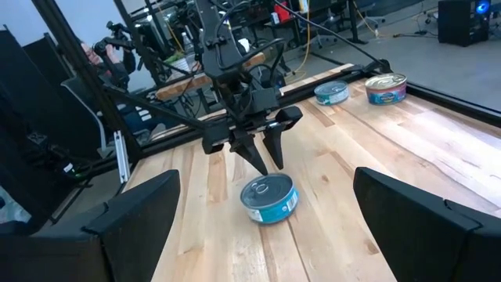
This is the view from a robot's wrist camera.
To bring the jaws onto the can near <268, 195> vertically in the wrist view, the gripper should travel 6 inches down.
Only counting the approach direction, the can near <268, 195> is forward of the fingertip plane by 9 inches.
